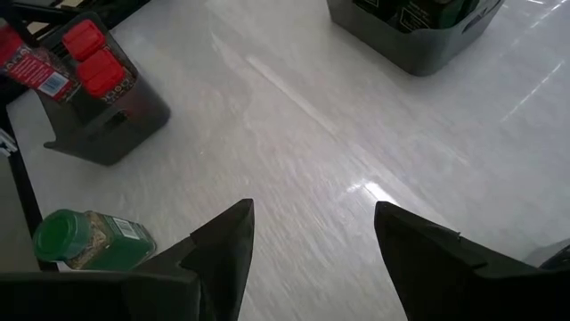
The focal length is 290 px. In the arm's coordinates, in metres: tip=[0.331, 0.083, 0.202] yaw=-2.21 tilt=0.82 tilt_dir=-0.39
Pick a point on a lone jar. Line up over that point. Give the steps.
Lone jar: pixel (85, 235)
Going straight down, the gripper lands at: (352, 262)
Gap right in the picture ≈ -0.235 m
Gap up in the picture ≈ 0.019 m
Picture right, in the arm's axes = (cos(yaw), sin(yaw)) = (cos(-2.21), sin(-2.21)) = (-0.597, -0.803)
Picture up, in the arm's axes = (-sin(yaw), cos(yaw)) = (0.803, -0.597)
Move = gap right * picture right + gap up * picture up = -0.235 * (-0.597, -0.803) + 0.019 * (0.803, -0.597) = (0.156, 0.177) m
New position = tip + move = (0.331, 0.083) + (0.156, 0.177) = (0.487, 0.260) m
Length of the move = sqrt(0.156^2 + 0.177^2) = 0.236 m
Lined up before the move (within 0.02 m)? 0.236 >= 0.02, so no
